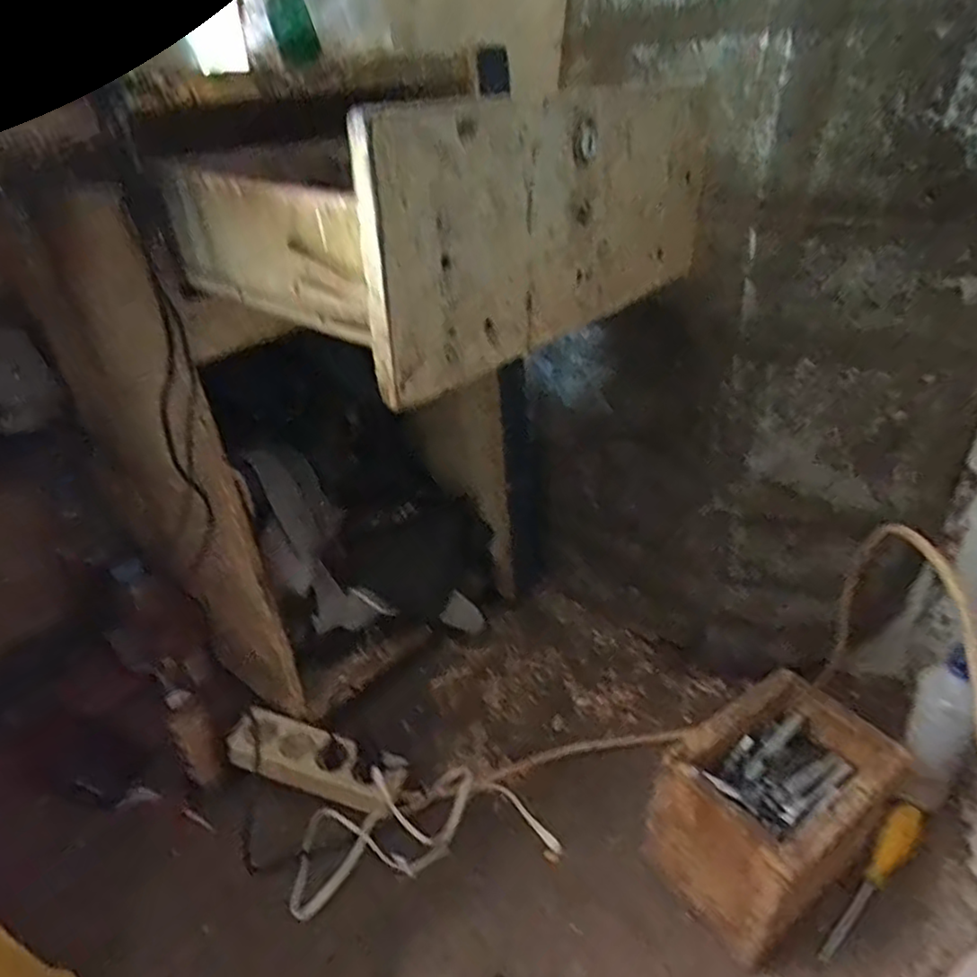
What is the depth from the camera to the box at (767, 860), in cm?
66.3
